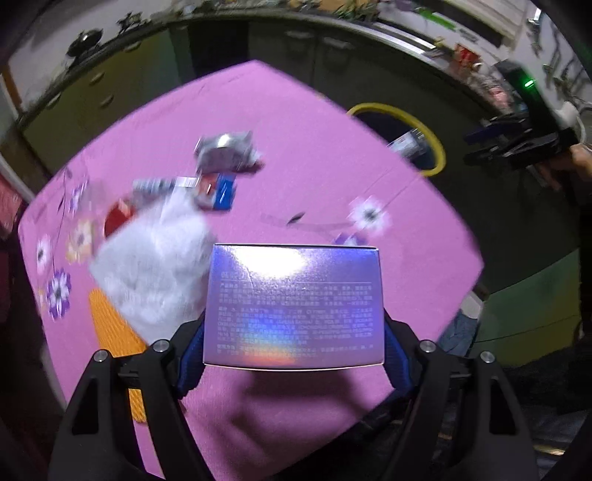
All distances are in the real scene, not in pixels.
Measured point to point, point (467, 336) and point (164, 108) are 142.7 centimeters apart.
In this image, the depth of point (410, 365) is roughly 6.6 centimeters.
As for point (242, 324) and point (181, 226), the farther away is point (181, 226).
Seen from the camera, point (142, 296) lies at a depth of 13.7 centimeters.
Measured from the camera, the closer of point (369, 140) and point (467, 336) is point (369, 140).
